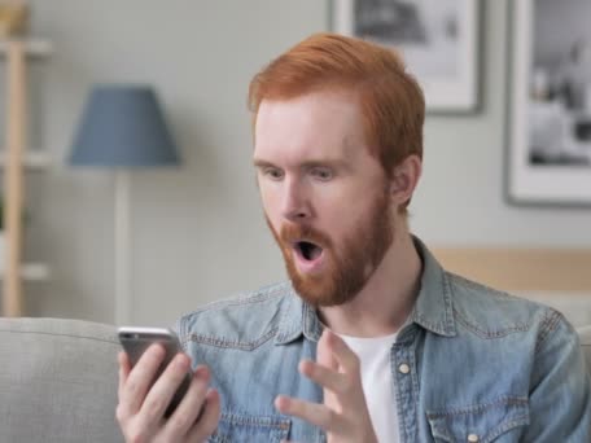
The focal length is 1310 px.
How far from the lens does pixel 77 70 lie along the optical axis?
4.87 meters

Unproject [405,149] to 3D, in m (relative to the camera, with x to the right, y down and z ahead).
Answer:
(0.15, -0.10, 1.77)

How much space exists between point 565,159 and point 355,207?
10.8 feet

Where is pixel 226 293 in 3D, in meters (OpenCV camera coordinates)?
(-0.26, 0.27, 4.91)

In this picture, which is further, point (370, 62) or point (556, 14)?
point (556, 14)

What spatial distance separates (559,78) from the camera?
4.84 m

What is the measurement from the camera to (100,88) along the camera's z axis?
465 centimetres

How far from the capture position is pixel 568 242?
488 centimetres

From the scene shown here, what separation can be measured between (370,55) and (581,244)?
3300 millimetres

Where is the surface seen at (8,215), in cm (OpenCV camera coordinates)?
(-101, -2, 465)

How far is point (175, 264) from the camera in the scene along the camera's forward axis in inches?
193

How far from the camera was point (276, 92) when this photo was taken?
1.69 metres

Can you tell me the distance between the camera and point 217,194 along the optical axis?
4.90 m

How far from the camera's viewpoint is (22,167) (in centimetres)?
468

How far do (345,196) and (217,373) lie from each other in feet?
0.99

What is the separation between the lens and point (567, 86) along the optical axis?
4852 mm

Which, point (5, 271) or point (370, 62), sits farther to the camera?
point (5, 271)

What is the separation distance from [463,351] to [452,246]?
3.12m

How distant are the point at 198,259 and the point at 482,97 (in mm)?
1211

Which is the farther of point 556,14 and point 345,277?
point 556,14

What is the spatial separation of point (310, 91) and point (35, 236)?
339 cm
